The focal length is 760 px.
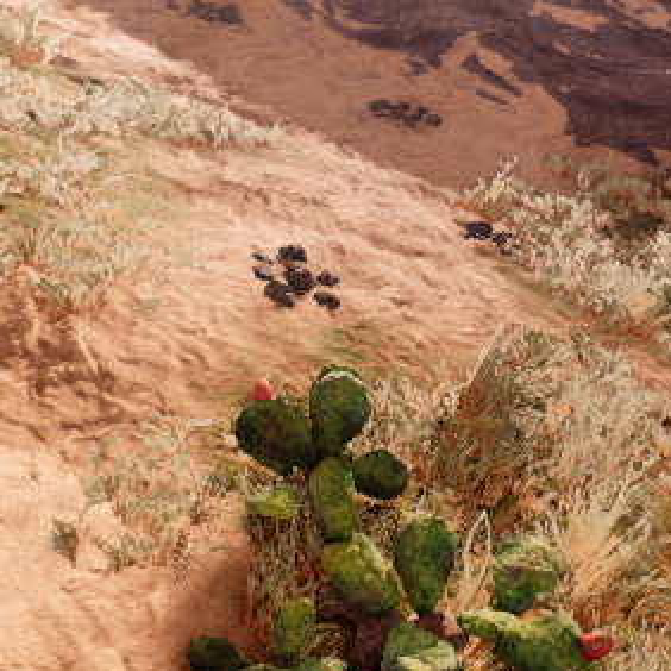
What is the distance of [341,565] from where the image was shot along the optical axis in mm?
1883

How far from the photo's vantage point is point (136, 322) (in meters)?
3.01

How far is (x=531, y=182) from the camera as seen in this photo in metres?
5.88

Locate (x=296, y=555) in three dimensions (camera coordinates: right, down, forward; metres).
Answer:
(-0.08, 0.55, 2.18)

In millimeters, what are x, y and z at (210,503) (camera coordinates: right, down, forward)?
(-308, 423, 2275)

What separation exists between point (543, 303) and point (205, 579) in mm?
2541

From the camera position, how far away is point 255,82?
6698mm

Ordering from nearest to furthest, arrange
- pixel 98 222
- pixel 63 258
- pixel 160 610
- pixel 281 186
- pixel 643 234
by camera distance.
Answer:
1. pixel 160 610
2. pixel 63 258
3. pixel 98 222
4. pixel 281 186
5. pixel 643 234

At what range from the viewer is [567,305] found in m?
4.03

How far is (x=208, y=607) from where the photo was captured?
78.7 inches

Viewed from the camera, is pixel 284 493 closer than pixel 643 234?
Yes

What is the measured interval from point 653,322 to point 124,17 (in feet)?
19.1

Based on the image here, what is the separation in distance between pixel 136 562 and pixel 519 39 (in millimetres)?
7540

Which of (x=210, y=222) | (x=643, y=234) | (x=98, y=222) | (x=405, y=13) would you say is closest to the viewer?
(x=98, y=222)

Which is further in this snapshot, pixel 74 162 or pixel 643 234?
pixel 643 234

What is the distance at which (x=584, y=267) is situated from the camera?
4223mm

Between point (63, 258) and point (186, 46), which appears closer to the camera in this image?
point (63, 258)

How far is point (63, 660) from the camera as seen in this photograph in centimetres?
184

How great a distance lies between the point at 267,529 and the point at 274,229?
223 cm

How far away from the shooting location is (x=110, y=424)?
2.49m

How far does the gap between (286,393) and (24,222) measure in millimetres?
1532

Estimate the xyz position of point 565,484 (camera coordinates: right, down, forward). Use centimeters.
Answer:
(78, 49, 259)

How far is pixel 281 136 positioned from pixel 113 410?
3.58 m
